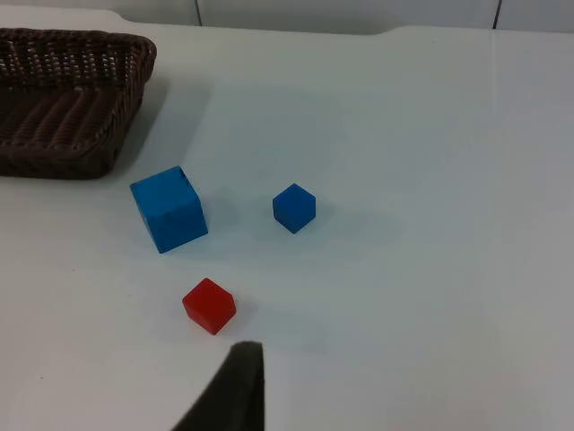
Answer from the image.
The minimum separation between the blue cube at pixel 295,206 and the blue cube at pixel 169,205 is 63 millimeters.
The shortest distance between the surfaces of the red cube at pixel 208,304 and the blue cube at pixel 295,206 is 94 millimeters.
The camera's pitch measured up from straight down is 42°.
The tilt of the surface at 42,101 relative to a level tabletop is 7°.
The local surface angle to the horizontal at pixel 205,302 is 2°.
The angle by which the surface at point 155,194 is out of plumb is 90°.
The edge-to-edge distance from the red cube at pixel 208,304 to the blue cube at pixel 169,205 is 66 millimeters.
